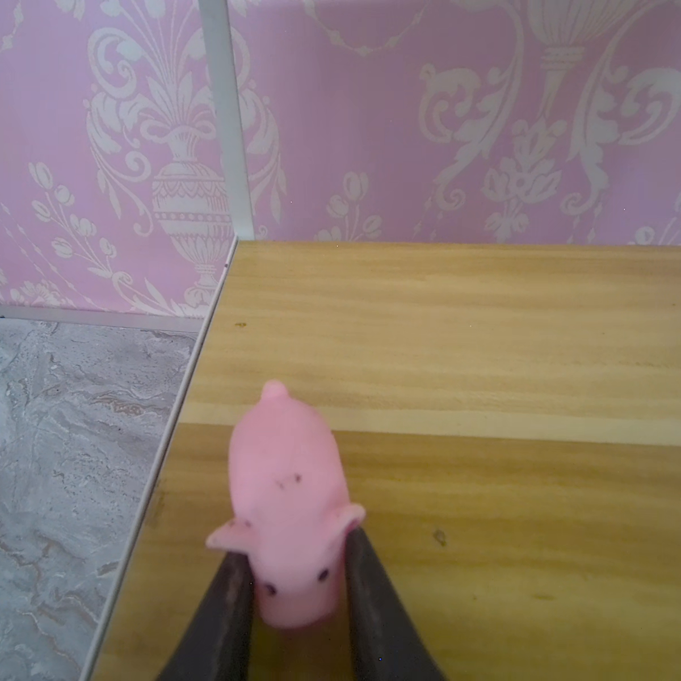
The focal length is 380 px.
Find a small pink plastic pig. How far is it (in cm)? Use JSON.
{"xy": [295, 514], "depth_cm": 8.3}
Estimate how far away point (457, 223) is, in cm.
33.8
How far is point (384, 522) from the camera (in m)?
0.11
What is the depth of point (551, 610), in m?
0.09
